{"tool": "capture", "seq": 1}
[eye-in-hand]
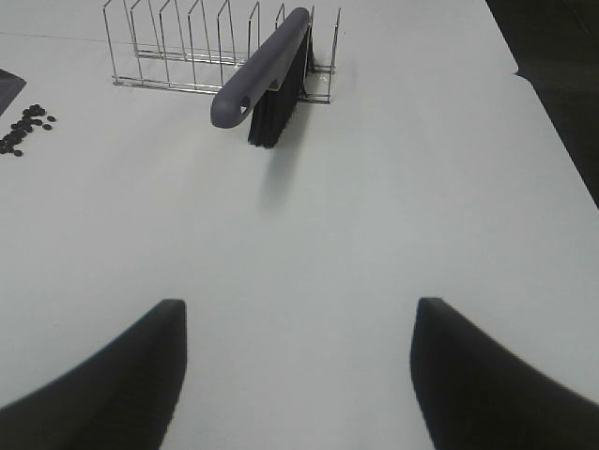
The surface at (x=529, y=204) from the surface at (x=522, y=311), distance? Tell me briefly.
I get 0.150 m.
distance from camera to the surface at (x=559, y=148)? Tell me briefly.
The camera is 0.601 m from the surface at (x=559, y=148).
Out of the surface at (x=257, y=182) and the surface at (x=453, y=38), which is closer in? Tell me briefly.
Looks like the surface at (x=257, y=182).
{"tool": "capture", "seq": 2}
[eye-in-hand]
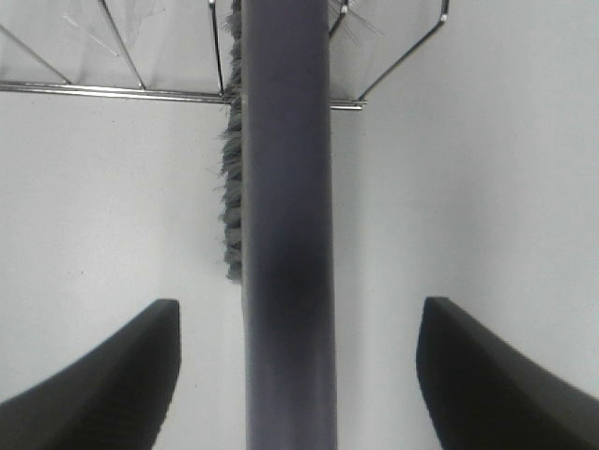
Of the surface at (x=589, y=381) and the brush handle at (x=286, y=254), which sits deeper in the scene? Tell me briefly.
The surface at (x=589, y=381) is the farther one.
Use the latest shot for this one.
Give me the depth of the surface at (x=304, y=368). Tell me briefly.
It's 0.148 m away.
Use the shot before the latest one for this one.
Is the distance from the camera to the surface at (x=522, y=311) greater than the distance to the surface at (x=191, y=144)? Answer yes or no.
No
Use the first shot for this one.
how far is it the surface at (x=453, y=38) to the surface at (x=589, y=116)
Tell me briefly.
I get 1.627 m.
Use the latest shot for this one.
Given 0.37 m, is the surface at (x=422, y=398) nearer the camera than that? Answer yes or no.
Yes
